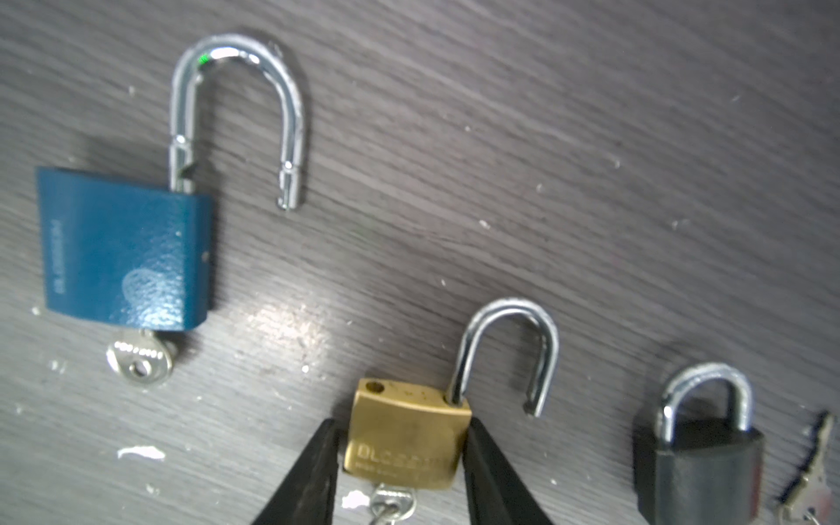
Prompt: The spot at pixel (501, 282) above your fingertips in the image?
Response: yes

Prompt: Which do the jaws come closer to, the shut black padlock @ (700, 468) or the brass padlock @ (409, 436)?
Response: brass padlock

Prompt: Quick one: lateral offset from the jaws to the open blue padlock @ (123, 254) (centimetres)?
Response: left: 6.7

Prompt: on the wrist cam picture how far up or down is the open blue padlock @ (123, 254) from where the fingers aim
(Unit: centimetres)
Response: up: 5.7

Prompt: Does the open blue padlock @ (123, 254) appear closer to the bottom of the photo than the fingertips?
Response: no

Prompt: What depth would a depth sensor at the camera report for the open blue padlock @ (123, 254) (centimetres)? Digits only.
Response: 7.2

